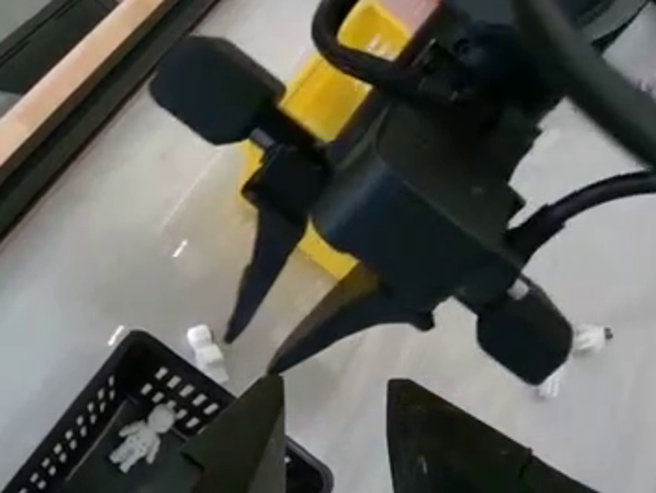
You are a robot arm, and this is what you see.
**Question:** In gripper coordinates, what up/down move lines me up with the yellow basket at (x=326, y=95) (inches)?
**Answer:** In the gripper's own frame, the vertical correction needed to align with the yellow basket at (x=326, y=95) is 1.8 in up.

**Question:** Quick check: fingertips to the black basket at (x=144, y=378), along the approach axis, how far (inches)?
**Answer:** To be level with the black basket at (x=144, y=378), the gripper must still advance 5.8 in.

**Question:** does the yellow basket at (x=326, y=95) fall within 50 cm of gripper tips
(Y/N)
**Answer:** Y.

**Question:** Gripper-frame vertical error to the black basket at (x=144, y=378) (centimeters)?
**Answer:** The gripper's vertical error to the black basket at (x=144, y=378), expressed in its own frame, is 7.1 cm down.

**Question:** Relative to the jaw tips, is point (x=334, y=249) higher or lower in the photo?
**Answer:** In the photo, point (x=334, y=249) appears higher than the jaw tips.

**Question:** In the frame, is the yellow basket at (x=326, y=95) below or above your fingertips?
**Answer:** In the frame, the yellow basket at (x=326, y=95) is above the fingertips.

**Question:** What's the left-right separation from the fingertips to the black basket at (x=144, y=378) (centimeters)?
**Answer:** The left-right offset of the black basket at (x=144, y=378) with respect to the end effector is 7.4 cm left.

